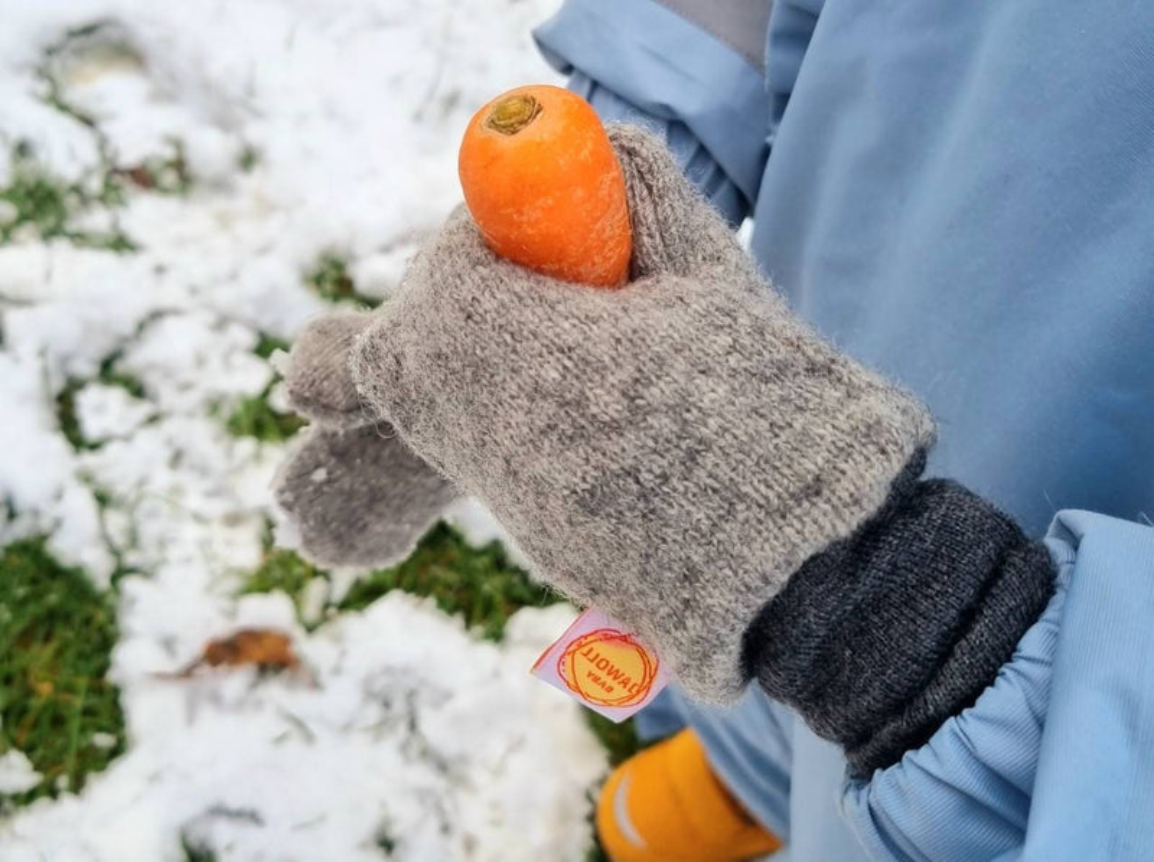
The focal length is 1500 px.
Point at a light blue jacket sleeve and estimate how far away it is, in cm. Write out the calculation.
Location: (675, 143)
Edges: (573, 71), (747, 208)
Size in the image = sqrt((747 - 573)^2 + (208 - 71)^2) = 221 px
True size ≈ 5.8 cm
Depth = focal length * true size / size in the image = 1500 * 5.8 / 221 = 39.4 cm
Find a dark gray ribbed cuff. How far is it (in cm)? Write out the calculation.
Location: (902, 620)
Edges: (795, 707), (1014, 525)
Size in the image = sqrt((1014 - 795)^2 + (707 - 525)^2) = 285 px
True size ≈ 5.8 cm
Depth = focal length * true size / size in the image = 1500 * 5.8 / 285 = 30.5 cm
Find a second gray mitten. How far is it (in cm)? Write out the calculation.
Location: (349, 463)
Edges: (312, 325), (381, 564)
Size in the image = sqrt((381 - 312)^2 + (564 - 325)^2) = 249 px
True size ≈ 6.6 cm
Depth = focal length * true size / size in the image = 1500 * 6.6 / 249 = 39.8 cm
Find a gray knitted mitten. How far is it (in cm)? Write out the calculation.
Location: (677, 469)
Edges: (319, 325), (1017, 636)
Size in the image = sqrt((1017 - 319)^2 + (636 - 325)^2) = 764 px
True size ≈ 15.5 cm
Depth = focal length * true size / size in the image = 1500 * 15.5 / 764 = 30.4 cm
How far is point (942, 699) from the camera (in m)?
0.301
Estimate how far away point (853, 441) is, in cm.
29.4
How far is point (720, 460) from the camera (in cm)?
29.6
